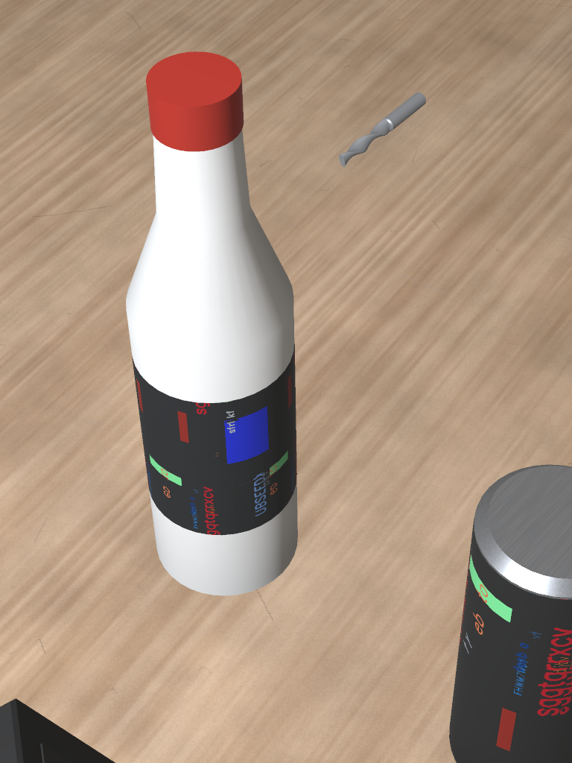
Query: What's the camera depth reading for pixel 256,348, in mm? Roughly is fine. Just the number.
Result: 516
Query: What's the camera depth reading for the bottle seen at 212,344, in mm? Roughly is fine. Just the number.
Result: 510
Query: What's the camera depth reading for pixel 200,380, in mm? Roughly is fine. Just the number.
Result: 520
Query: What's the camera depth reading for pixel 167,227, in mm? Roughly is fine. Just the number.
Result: 495
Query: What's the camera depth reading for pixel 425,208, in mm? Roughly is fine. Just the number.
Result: 782
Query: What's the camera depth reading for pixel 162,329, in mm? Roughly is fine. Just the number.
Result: 512
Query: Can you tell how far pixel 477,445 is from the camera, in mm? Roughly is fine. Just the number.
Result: 665
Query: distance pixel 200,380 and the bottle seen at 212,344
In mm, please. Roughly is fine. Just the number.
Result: 17
